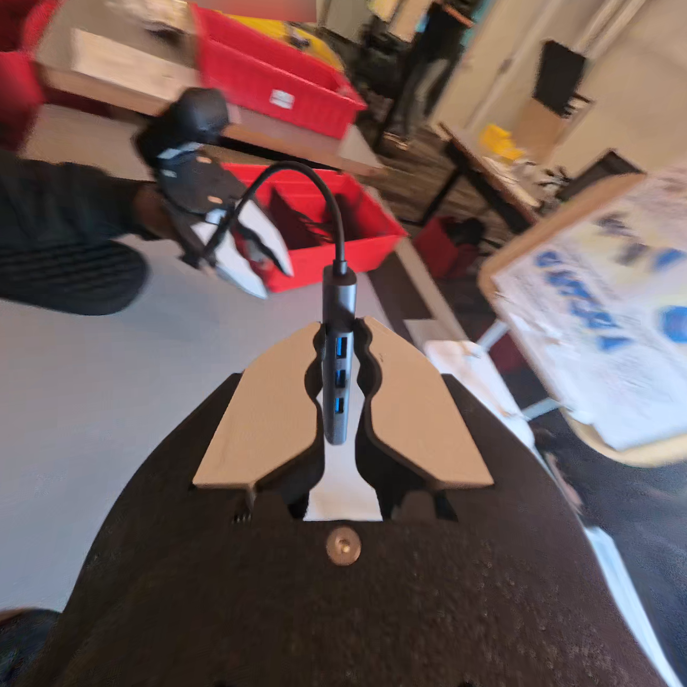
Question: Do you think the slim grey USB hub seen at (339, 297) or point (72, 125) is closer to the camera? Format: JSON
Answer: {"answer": "slim grey USB hub seen at (339, 297)"}

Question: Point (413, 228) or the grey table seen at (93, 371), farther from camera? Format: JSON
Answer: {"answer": "point (413, 228)"}

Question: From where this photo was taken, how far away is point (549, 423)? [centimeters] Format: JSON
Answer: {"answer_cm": 174.0}

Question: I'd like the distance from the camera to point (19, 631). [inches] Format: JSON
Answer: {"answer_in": 7.9}

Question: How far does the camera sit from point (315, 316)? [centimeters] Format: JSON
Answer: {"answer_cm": 50.1}

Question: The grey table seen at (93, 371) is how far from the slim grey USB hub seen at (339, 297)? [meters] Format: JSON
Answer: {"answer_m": 0.343}

